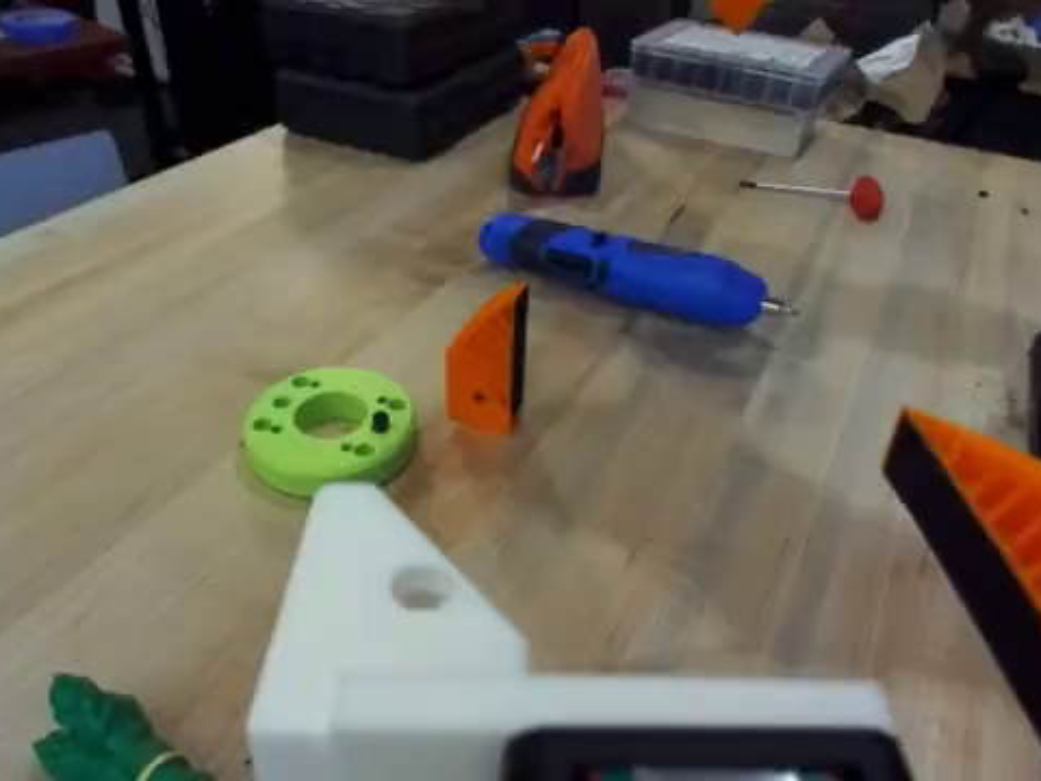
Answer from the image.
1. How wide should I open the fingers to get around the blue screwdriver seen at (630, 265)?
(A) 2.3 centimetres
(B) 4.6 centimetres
(B)
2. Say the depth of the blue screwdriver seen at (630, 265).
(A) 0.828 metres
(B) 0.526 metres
(B)
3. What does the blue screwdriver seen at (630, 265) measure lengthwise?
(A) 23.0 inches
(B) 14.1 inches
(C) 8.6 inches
(C)
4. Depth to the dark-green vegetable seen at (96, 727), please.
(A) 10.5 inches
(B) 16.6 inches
(A)
